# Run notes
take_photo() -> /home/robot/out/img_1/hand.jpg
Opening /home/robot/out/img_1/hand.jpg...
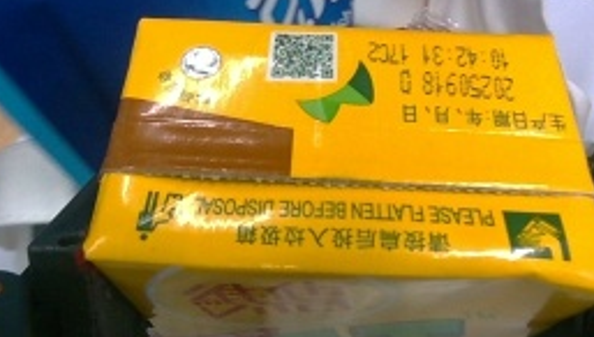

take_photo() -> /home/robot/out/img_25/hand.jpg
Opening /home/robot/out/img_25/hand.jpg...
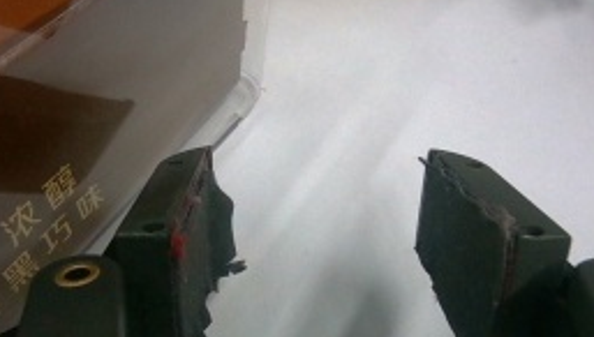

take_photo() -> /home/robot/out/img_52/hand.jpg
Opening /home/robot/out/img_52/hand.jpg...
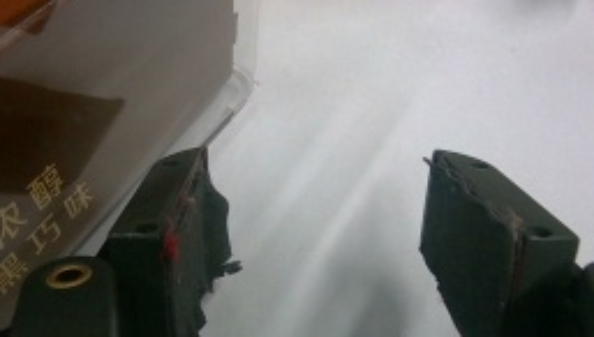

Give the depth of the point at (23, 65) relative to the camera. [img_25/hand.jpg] 2.6 inches
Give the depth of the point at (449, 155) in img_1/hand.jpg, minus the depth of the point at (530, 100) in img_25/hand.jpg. -3.6 inches
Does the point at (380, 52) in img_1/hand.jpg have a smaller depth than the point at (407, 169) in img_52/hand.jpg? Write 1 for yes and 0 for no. 1
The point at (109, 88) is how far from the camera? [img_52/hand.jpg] 3.5 inches
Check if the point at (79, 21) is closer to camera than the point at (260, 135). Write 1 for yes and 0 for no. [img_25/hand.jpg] 1
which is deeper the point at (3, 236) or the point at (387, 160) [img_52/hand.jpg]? The point at (387, 160)
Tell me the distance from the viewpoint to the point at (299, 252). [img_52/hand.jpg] 4.7 inches
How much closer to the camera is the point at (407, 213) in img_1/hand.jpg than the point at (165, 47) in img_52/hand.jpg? 1.2 inches
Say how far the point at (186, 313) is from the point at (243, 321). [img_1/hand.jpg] 0.4 inches
